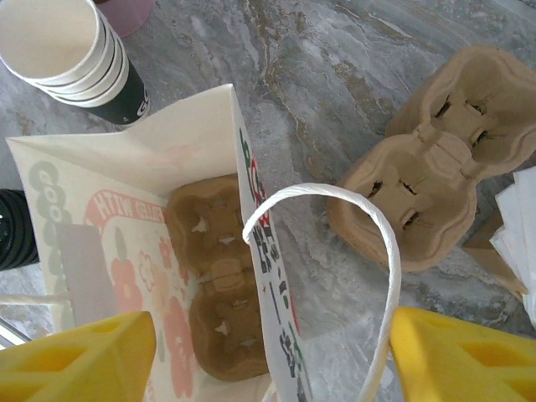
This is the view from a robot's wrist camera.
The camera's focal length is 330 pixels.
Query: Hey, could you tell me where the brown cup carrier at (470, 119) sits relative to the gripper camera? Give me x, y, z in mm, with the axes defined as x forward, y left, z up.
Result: (325, -202, 82)
